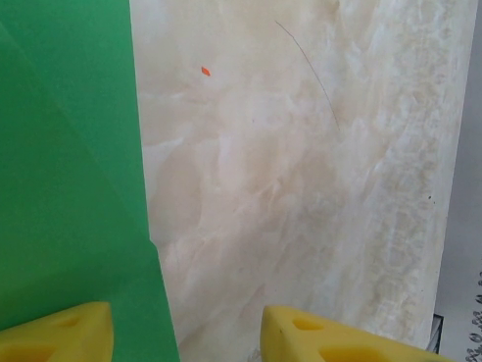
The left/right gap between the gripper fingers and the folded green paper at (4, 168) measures 0.032 metres left.
